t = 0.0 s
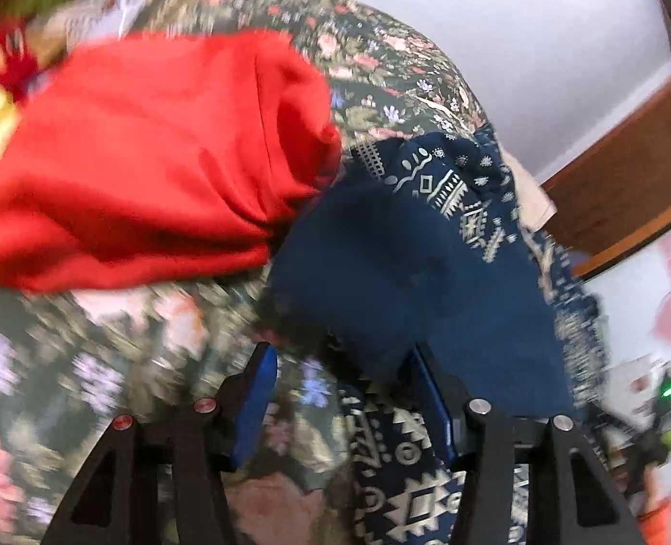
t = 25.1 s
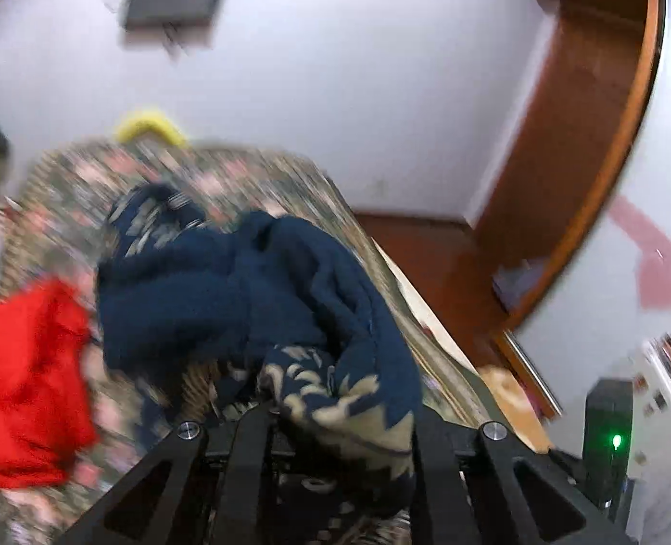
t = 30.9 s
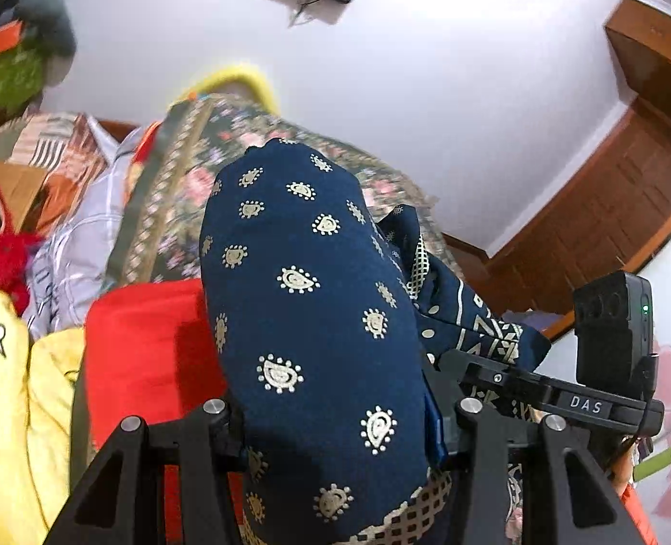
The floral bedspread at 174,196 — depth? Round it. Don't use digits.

fourteen inches

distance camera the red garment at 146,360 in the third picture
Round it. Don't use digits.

eight inches

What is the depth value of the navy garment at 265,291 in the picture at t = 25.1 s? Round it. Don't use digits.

four inches

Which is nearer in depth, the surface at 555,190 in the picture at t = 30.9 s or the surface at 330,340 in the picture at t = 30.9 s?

the surface at 330,340 in the picture at t = 30.9 s

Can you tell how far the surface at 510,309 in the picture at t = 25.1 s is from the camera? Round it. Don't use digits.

fifty-three inches

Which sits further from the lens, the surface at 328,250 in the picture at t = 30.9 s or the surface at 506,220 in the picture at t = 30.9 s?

the surface at 506,220 in the picture at t = 30.9 s

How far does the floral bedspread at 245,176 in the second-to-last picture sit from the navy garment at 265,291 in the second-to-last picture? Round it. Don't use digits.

nineteen inches

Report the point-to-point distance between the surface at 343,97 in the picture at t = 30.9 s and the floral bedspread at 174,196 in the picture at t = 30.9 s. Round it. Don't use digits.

forty-three inches

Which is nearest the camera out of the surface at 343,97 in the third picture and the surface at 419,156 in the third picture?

the surface at 343,97 in the third picture

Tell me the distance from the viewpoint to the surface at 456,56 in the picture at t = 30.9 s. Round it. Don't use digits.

forty inches

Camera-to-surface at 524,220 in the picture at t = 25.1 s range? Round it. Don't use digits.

sixty-two inches

